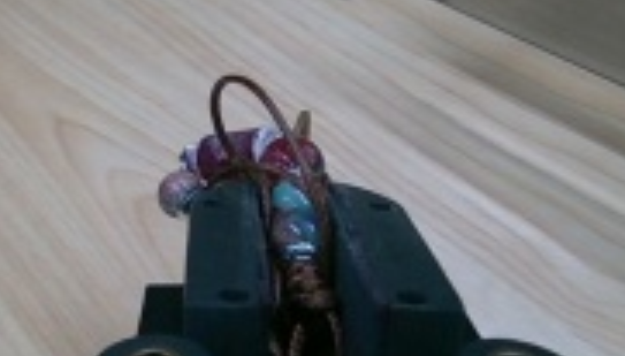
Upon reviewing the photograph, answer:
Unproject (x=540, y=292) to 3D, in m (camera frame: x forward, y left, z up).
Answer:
(0.177, -0.052, -0.026)

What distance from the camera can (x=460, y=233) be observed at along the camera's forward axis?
19.0 cm

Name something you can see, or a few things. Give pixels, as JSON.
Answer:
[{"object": "beaded cord bracelet", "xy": [277, 178]}]

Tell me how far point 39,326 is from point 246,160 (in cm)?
8.2

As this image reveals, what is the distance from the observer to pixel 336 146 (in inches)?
8.41

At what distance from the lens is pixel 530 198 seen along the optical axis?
198mm

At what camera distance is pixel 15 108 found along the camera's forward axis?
23.0 centimetres

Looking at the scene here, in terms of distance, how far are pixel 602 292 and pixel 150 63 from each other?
15.1 cm

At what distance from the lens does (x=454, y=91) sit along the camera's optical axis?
230mm

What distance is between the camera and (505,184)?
0.662ft

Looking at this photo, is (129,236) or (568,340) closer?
(568,340)

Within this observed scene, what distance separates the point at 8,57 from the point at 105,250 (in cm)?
10.1

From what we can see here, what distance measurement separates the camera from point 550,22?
190mm

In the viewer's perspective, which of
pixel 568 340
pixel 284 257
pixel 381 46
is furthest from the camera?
pixel 381 46

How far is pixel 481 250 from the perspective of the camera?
0.186m

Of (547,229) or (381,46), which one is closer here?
(547,229)

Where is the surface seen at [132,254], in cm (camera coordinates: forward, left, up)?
(18.7, 4.6, -1.9)

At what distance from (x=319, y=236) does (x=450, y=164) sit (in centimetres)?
11.4
